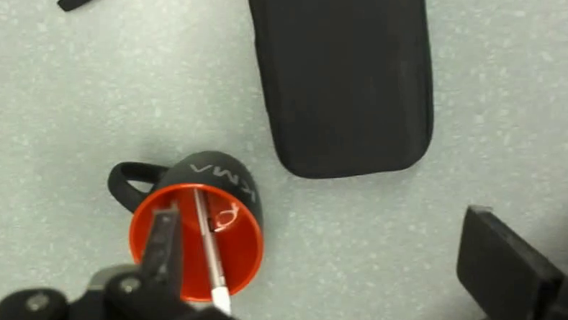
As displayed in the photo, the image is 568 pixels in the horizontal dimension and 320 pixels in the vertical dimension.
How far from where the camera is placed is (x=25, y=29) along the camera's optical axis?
377 mm

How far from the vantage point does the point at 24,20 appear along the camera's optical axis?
0.375 metres

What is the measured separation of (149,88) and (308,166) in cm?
13.7

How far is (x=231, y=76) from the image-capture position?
0.387m

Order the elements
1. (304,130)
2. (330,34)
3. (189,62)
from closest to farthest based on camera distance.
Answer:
(330,34) < (304,130) < (189,62)

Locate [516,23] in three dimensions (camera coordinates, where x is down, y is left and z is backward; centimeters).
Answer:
(-9.0, -15.2, -37.2)

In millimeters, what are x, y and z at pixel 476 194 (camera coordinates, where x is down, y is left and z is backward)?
(26, -141, -415)

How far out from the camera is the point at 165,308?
4.09 inches

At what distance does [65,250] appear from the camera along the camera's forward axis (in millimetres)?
444

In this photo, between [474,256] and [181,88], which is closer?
[474,256]

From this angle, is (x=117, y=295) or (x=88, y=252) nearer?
(x=117, y=295)

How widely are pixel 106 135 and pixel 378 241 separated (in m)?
0.231

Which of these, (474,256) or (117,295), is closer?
(117,295)

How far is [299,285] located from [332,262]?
0.115ft

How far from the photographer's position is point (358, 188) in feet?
1.365

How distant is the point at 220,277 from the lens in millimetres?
348

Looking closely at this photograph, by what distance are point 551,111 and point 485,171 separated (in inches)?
2.31

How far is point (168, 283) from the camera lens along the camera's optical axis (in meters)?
0.123

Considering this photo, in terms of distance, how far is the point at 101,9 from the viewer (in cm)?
37.1

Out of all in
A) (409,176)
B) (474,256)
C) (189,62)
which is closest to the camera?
(474,256)

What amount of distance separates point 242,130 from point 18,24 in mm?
186

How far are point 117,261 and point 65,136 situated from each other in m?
0.119

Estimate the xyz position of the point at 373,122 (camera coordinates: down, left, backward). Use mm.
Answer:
(-23, -55, -341)
